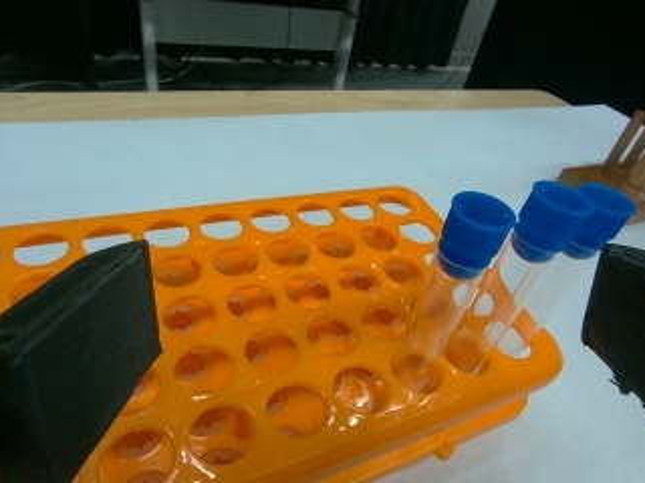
From the camera's viewpoint, the closer of point (458,97) and point (259,254) is point (259,254).
Measured from the camera, the closer of point (248,157) and point (75,212) is point (75,212).
The distance between the lens and point (17,159) is 28 cm.
From the camera's viewpoint, the farther of point (279,137) and point (39,55) is point (39,55).
Taking depth into account, point (248,157) and point (39,55) are 159 cm apart.
